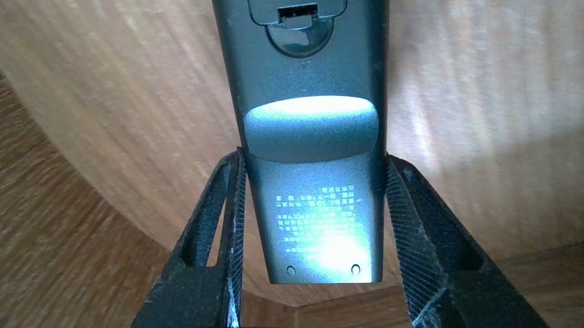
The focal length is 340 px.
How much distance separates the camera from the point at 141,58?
0.432 ft

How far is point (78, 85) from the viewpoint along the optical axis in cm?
14.0

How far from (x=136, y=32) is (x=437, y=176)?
14.2cm

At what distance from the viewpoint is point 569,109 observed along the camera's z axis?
0.14 meters

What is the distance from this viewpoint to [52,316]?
0.13 metres

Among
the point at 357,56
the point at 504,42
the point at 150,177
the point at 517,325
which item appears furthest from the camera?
the point at 150,177

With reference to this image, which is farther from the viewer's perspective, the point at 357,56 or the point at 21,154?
the point at 21,154

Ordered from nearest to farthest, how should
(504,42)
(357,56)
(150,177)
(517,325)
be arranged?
(517,325) → (357,56) → (504,42) → (150,177)

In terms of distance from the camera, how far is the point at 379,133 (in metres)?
0.10

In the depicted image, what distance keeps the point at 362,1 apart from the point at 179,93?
0.09m

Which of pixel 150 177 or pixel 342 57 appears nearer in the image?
pixel 342 57

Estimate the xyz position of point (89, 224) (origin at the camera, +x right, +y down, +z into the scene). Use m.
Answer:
(-0.102, 0.030, 0.163)

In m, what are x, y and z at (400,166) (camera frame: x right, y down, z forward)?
(0.035, 0.001, 0.111)

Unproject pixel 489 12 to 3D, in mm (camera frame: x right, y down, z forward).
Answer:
(68, -52, 117)

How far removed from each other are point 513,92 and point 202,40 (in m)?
0.12

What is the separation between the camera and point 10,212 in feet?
0.43

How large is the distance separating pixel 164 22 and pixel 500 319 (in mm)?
134

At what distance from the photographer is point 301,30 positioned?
91 mm

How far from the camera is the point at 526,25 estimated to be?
0.390 ft

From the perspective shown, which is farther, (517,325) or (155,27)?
(155,27)

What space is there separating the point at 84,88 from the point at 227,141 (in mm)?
65

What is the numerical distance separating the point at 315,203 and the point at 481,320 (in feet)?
0.20

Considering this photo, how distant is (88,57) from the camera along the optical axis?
132mm
